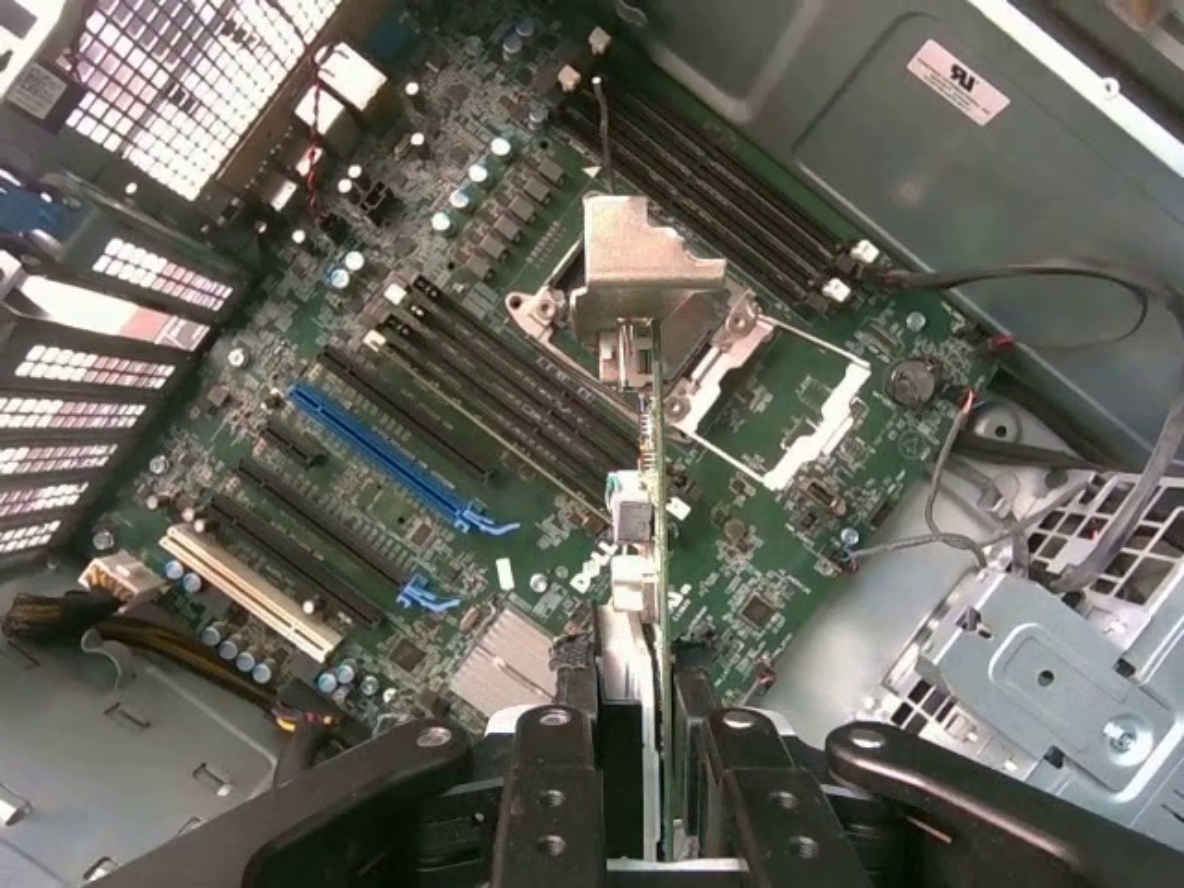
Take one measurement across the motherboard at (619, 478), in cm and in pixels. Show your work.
Physical size ≈ 28.6 cm
Edge pixels: (275, 258), (817, 605)
Size in pixels = √((817 − 275)² + (605 − 258)²) = 644 px
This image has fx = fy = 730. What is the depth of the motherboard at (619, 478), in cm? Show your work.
Distance = focal length × physical size ÷ size in pixels = 730 × 28.6 ÷ 644 = 32.4 cm
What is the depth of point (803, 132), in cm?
29.2
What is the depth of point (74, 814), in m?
0.216
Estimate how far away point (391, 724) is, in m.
0.323
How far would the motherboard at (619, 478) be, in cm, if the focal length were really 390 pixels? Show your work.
Distance = focal length × physical size ÷ size in pixels = 390 × 28.6 ÷ 644 = 17.3 cm
